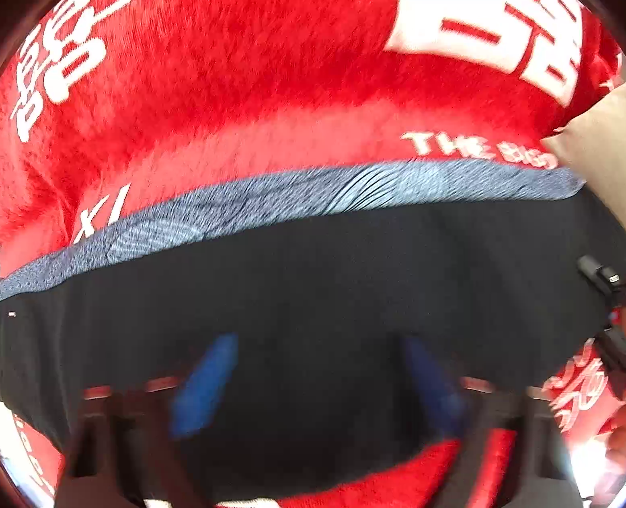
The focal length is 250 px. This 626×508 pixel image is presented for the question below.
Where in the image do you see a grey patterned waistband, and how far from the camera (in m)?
[316,192], 0.141 m

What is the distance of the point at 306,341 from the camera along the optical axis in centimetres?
10.9

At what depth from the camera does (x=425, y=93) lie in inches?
7.04

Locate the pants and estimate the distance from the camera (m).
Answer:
(316, 313), 0.115 m

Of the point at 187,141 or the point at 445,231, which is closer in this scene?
the point at 445,231

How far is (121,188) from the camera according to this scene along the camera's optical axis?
0.572 feet

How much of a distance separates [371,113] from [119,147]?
231 mm

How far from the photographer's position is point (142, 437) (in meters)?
0.04

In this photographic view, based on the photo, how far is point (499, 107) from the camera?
181mm

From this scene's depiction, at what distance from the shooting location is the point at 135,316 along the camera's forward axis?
117 mm

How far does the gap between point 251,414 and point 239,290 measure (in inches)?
2.41

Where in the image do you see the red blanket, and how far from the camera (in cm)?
(235, 92), 15.8 cm

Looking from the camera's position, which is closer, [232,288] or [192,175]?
[232,288]

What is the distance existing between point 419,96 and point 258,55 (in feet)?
0.48

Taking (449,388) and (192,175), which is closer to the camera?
(449,388)

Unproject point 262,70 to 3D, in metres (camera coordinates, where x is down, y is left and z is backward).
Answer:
(-0.137, 0.038, -0.145)

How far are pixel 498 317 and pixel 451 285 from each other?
39mm

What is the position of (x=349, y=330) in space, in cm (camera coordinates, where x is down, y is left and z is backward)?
(3.5, -1.7, -11.1)

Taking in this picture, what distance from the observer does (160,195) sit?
16.4cm

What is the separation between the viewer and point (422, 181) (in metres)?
0.14
